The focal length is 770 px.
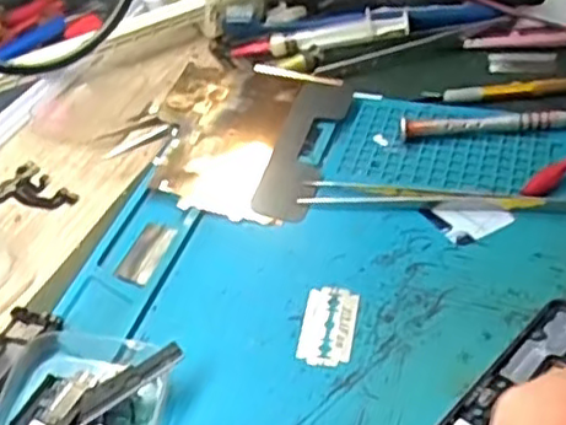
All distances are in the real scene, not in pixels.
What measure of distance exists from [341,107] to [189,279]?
0.481ft

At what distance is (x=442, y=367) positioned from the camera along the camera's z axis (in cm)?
31.5

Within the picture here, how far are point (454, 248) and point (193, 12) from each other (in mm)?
249

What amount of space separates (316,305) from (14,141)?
225 millimetres

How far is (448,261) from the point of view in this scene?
0.35 m

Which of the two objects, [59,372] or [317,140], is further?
[317,140]

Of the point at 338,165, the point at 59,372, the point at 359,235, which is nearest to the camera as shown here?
the point at 59,372

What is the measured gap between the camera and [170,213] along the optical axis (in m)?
0.39

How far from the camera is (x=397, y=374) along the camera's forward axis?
0.31 meters

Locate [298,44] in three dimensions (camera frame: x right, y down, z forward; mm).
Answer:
(10, -106, 491)

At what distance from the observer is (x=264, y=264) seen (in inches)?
14.28

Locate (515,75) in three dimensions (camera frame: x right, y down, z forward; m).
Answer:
(0.137, -0.081, 0.462)

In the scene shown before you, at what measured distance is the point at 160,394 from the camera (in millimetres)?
312

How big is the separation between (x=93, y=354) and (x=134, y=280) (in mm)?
47

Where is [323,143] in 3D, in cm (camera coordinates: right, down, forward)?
(2.2, -3.8, 42.3)

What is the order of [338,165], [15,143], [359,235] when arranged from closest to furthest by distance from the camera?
[359,235] → [338,165] → [15,143]

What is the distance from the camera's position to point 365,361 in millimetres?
318

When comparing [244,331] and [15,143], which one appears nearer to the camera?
[244,331]

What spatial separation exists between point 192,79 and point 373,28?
0.12 meters

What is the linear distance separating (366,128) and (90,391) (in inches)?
8.49

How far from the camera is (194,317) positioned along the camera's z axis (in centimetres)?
34.1

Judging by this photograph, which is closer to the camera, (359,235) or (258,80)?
(359,235)

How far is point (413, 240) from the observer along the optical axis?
0.37 m
